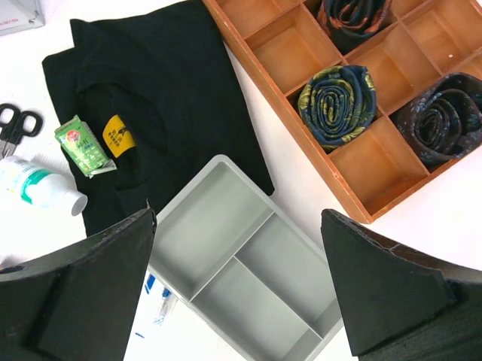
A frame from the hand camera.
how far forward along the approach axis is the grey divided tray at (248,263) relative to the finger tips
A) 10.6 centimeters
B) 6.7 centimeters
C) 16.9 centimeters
B
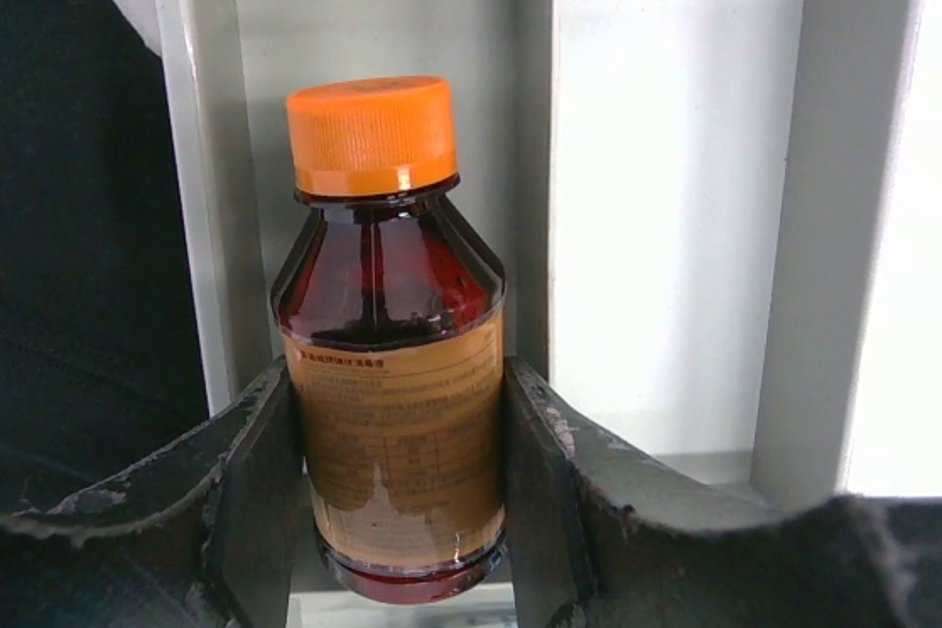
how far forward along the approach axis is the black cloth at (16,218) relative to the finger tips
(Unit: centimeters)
2.2 centimeters
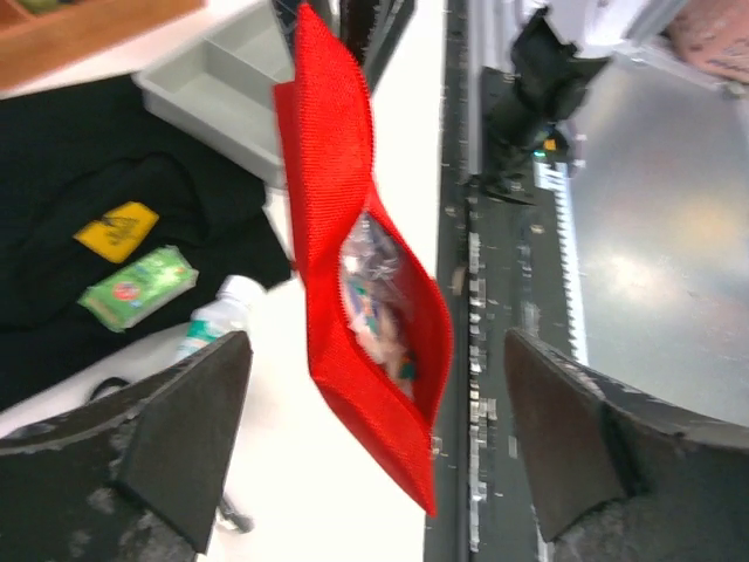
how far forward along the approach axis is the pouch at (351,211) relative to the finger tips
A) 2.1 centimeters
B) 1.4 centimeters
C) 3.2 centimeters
C
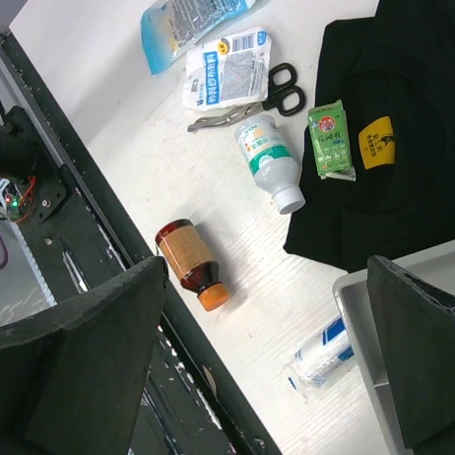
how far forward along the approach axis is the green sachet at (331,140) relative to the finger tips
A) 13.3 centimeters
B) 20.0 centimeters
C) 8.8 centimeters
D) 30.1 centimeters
B
